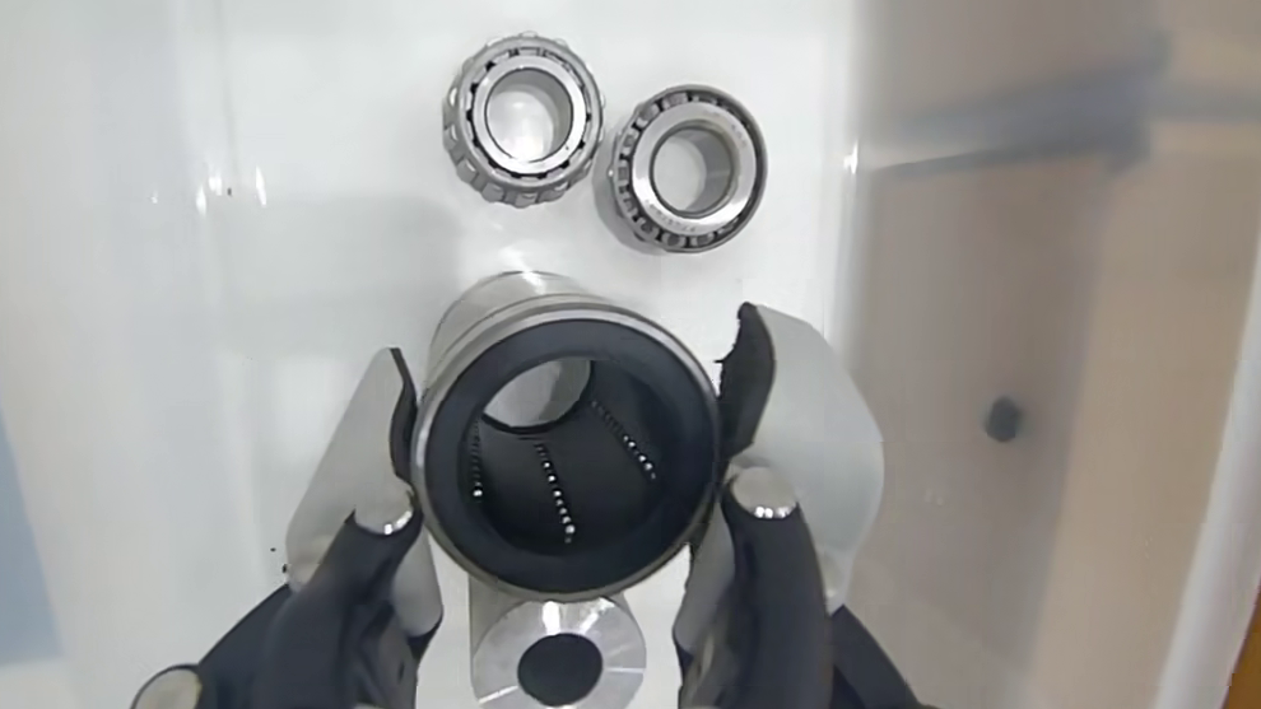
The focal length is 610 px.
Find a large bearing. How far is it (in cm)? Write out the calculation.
Location: (520, 107)
Opposite edges: (443, 119), (601, 119)
Apparent span = 601 − 443 = 158 px
Real span ≈ 3.6 cm
Depth = focal length × real span / apparent span = 610 × 3.6 / 158 = 13.9 cm
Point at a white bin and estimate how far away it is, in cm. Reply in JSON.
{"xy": [124, 9], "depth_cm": 13.3}
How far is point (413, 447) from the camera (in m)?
0.098
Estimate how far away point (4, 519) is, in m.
0.154
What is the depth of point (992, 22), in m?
0.120
